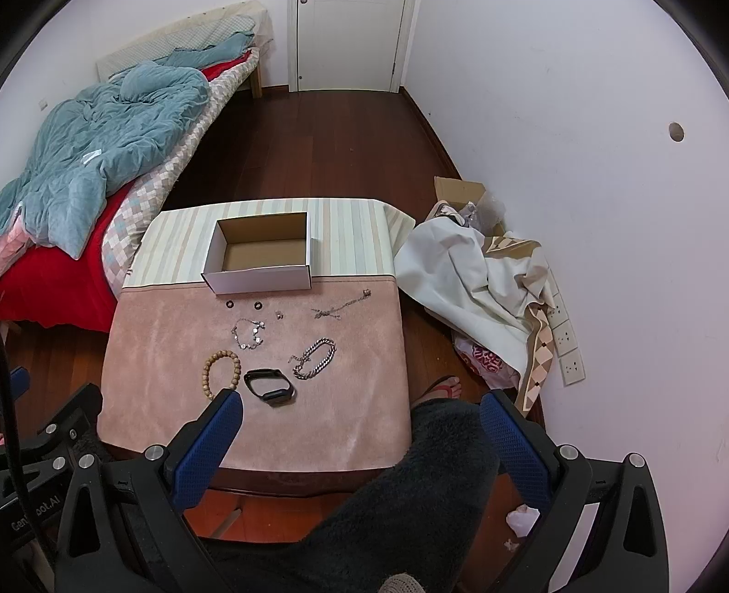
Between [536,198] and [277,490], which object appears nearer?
[277,490]

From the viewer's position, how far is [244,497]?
2.076 ft

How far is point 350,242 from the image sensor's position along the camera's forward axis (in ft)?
1.81

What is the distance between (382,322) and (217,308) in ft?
0.96

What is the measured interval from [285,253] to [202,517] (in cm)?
84.0

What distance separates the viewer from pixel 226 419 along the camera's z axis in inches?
3.46

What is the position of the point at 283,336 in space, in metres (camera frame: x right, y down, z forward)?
(-0.132, 0.065, 0.445)

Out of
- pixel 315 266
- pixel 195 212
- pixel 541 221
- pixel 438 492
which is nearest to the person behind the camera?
pixel 438 492

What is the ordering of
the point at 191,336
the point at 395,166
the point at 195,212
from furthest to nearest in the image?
1. the point at 395,166
2. the point at 195,212
3. the point at 191,336

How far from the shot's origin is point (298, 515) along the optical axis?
631 millimetres

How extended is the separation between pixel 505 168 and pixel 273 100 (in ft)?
6.29

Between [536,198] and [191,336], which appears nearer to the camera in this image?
[191,336]

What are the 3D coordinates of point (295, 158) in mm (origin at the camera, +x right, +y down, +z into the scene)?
(-374, -757, 1392)

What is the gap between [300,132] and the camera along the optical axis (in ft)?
5.08

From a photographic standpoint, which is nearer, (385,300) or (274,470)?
(274,470)

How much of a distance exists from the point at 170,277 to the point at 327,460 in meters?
0.45

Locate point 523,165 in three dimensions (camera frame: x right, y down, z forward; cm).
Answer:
(56.0, -46.7, 81.2)

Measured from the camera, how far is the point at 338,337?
0.45m

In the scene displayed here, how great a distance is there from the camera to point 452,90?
1206 mm

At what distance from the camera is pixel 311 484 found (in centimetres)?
33.9

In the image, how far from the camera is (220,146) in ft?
4.71

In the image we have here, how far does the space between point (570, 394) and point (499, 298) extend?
37.8 centimetres

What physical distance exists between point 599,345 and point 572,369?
0.13 meters
